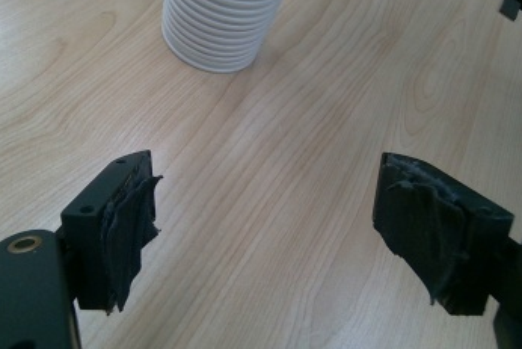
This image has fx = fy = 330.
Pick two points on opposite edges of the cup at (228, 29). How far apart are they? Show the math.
Physical size ≈ 7.1 cm
Edge pixels: (162, 29), (267, 29)
Size in the image = 267 − 162 = 105 px
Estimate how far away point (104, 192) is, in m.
0.08
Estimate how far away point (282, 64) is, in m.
0.25
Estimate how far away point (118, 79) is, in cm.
20.5
